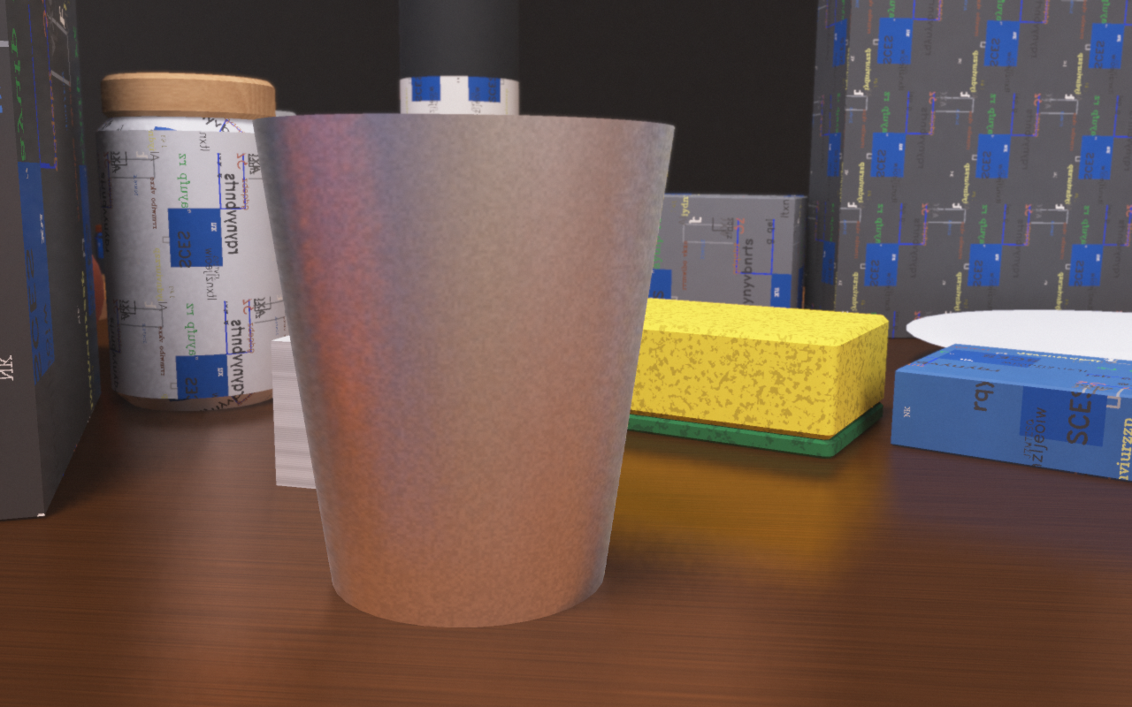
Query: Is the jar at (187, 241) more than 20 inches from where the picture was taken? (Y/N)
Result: N
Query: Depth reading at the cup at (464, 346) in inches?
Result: 7.5 inches
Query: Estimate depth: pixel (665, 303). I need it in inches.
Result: 16.3 inches
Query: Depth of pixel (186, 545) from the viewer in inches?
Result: 9.9 inches
